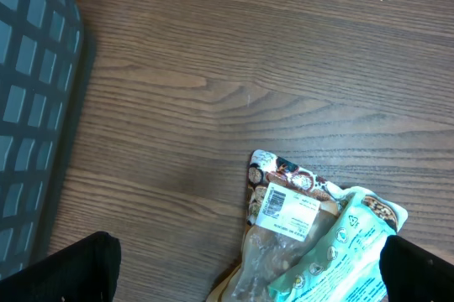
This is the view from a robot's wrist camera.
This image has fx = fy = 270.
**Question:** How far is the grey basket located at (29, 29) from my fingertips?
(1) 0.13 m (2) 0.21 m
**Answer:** 2

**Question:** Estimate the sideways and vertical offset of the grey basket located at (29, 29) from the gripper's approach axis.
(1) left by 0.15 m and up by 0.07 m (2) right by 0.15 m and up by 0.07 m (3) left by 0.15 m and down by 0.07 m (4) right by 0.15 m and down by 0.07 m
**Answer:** 1

